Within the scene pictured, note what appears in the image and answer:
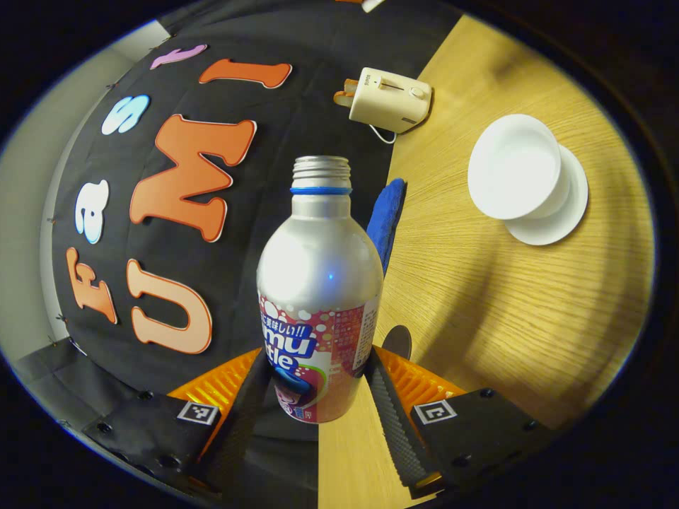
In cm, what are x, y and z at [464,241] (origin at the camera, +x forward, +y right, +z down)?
(21.9, 13.6, -1.6)

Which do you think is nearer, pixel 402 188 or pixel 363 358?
pixel 363 358

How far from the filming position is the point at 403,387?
0.091m

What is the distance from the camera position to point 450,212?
0.256 m

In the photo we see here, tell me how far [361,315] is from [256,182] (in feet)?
1.653

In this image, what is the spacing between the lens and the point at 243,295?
1.688ft

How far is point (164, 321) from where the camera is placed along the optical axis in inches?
18.64

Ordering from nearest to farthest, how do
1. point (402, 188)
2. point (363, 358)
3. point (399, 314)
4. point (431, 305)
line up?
point (363, 358), point (431, 305), point (399, 314), point (402, 188)

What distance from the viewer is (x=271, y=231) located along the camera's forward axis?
519 mm

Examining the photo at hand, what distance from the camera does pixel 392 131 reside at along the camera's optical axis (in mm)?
508

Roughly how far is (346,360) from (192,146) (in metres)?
0.627

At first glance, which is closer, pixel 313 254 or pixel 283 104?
pixel 313 254

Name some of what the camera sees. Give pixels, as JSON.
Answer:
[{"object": "desk", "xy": [497, 297]}, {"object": "open teacup", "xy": [518, 166]}, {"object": "water bottle", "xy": [320, 283]}]

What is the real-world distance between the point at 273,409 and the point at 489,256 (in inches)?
29.52

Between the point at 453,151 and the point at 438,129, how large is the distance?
9.5 cm

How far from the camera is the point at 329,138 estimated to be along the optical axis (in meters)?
0.504

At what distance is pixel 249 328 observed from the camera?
526 mm

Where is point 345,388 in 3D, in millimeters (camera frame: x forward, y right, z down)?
(113, 6, 90)
